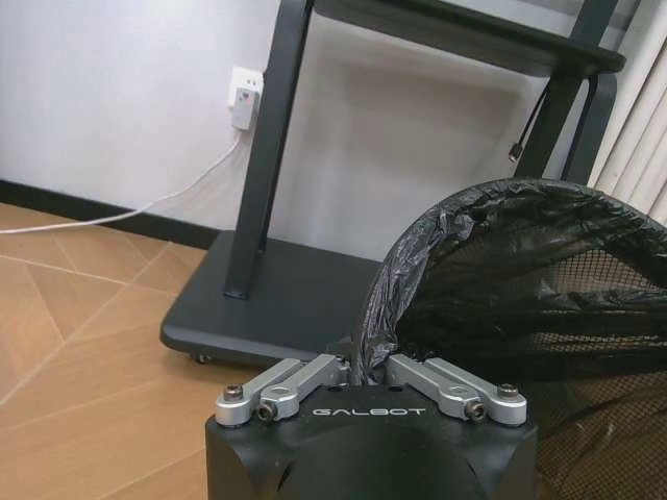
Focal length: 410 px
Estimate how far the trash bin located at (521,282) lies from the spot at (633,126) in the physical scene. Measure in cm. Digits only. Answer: 74.2
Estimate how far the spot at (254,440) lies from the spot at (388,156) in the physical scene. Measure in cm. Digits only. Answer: 87.5
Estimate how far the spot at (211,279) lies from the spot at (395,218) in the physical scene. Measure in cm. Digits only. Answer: 46.9
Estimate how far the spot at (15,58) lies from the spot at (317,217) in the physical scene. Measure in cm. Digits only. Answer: 73.0
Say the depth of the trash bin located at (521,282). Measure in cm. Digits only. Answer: 24.2
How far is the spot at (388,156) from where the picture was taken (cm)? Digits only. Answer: 93.5
